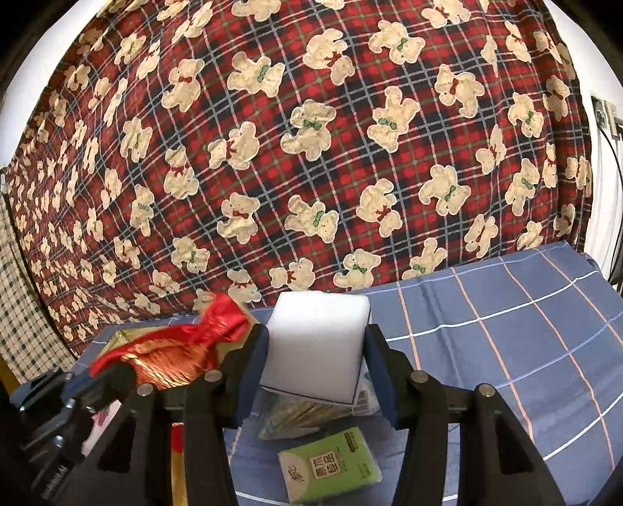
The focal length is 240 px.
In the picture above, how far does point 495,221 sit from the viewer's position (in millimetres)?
281

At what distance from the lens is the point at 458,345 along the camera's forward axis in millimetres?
214

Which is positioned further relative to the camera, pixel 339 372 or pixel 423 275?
pixel 423 275

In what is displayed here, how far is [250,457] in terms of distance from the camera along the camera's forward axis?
0.165 meters

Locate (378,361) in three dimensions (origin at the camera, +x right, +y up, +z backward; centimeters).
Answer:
(2.7, -4.0, -9.4)

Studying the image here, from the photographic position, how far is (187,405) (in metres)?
0.057

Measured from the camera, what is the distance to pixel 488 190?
259mm

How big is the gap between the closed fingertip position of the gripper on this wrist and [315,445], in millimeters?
102

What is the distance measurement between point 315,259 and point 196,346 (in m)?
0.236

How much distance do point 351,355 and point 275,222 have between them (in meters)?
0.242

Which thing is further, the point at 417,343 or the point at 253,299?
the point at 253,299

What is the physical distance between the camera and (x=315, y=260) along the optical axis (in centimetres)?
35.2

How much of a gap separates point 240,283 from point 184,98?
0.972 feet

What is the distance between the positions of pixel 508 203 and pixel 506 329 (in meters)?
0.194

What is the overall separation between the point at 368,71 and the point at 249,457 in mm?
438

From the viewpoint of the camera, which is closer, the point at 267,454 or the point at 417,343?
the point at 267,454

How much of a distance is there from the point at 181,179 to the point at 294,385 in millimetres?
303

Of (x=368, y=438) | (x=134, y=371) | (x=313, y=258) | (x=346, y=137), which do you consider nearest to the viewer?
(x=134, y=371)

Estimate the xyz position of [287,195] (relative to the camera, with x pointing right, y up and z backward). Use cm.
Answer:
(-3.4, 9.2, -29.7)

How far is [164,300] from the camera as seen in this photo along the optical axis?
406 mm

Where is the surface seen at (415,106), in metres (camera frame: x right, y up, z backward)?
(0.124, 0.199, -0.225)

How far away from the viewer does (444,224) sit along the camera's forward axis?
29.8cm

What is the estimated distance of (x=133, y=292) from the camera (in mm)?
399

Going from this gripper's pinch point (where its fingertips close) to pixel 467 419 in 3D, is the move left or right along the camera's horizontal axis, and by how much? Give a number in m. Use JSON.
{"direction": "right", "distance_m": 0.054}

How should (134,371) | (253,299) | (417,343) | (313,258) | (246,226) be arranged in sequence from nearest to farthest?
1. (134,371)
2. (417,343)
3. (246,226)
4. (313,258)
5. (253,299)

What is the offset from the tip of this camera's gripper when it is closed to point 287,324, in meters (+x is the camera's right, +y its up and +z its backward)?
(-0.015, 0.006, 0.006)

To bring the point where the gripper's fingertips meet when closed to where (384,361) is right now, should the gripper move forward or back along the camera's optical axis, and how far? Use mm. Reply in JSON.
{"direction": "back", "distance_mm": 42}
